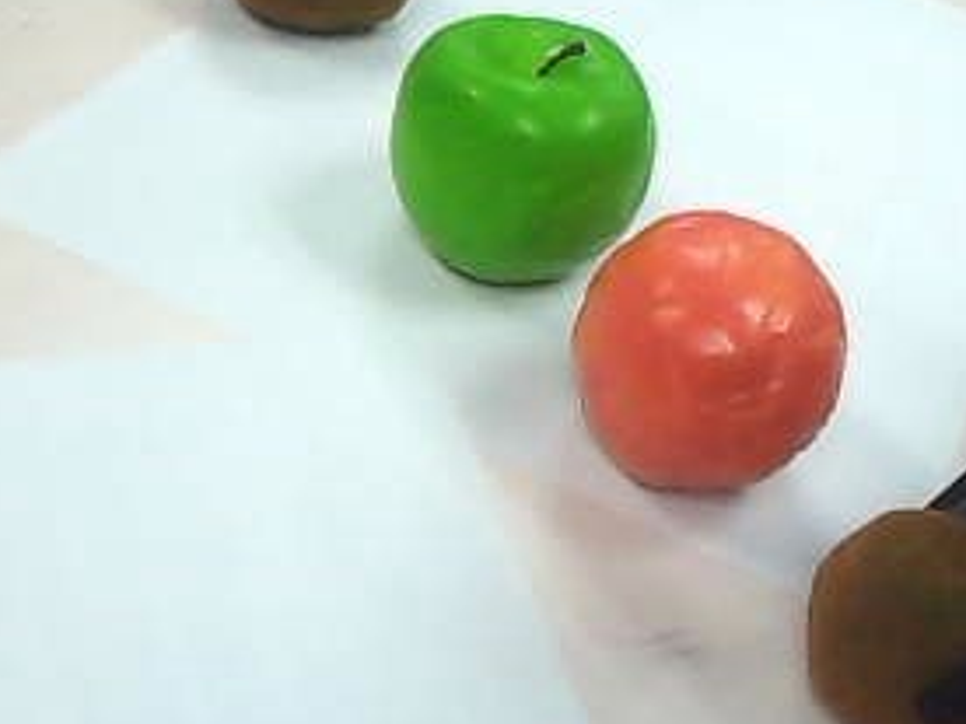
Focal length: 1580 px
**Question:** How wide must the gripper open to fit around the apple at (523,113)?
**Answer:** Roughly 7.6 cm.

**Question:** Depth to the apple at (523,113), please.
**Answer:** 45.1 cm from the camera.

